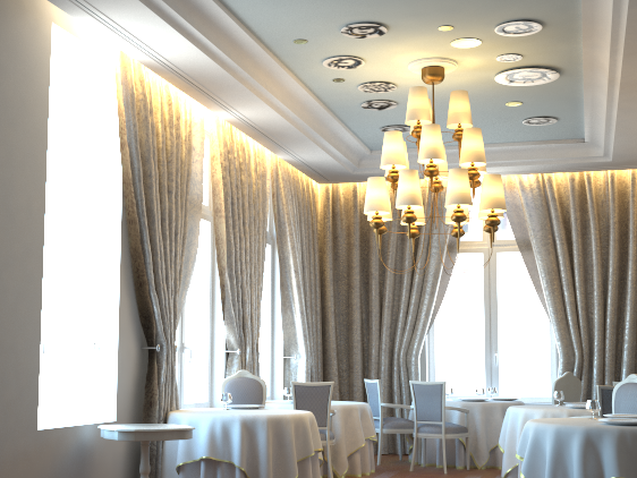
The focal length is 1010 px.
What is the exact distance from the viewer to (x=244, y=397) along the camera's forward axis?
1089 centimetres

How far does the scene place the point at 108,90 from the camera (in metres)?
9.48

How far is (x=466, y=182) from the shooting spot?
9433 mm

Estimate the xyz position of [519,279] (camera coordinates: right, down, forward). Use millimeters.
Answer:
(4225, 848, 21350)

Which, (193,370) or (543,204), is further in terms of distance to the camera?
(543,204)

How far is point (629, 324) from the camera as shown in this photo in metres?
14.0

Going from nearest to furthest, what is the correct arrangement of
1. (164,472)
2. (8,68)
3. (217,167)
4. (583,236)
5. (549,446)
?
(8,68) < (549,446) < (164,472) < (217,167) < (583,236)

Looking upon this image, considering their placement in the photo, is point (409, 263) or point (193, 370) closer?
point (193, 370)

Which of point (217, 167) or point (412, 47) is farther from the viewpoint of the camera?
point (217, 167)

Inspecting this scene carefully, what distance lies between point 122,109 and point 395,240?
672 centimetres

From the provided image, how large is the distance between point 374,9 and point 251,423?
3834mm

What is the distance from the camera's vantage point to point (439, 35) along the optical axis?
9.35 meters

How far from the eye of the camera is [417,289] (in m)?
14.8

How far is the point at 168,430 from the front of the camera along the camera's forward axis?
8.11 meters

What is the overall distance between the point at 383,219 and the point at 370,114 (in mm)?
2229

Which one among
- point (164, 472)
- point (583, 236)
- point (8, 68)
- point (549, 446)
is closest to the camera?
point (8, 68)

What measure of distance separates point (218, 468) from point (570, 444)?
312cm

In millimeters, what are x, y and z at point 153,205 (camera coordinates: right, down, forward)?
(-1574, -319, 9530)

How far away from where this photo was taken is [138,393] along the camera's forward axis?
31.3 feet

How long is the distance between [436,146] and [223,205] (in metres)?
2.90

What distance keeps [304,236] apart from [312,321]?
1.28m

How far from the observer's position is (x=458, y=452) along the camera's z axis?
1283 centimetres

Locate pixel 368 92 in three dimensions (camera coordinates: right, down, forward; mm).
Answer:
(557, -1629, 11196)
